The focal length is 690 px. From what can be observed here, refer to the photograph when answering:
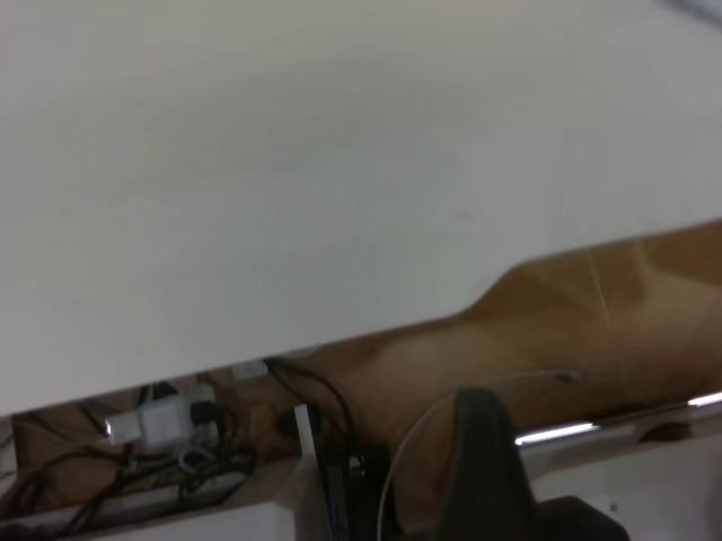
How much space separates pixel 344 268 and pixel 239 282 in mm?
68

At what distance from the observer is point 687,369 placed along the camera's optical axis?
3.951 feet

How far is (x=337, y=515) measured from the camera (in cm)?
110.3

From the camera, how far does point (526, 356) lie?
3.906 feet

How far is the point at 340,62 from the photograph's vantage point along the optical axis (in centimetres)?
46.1

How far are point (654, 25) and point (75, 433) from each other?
3.146 feet

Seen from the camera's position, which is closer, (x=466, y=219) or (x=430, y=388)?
(x=466, y=219)

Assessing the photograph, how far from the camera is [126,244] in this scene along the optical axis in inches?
17.61

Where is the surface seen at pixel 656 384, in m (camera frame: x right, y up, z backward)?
(0.496, -0.184, -1.203)

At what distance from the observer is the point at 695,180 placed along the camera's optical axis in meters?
0.45

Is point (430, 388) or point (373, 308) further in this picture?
point (430, 388)

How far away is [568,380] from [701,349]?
0.778 feet

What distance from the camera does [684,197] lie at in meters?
0.45

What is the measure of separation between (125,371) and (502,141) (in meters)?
0.28

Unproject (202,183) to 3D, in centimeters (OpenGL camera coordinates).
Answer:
(-10.8, 6.3, -45.2)

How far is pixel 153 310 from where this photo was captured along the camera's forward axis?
0.44 m

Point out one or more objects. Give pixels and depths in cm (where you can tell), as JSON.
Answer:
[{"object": "power strip", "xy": [169, 423]}, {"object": "wooden floor", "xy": [587, 304], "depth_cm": 122.2}]
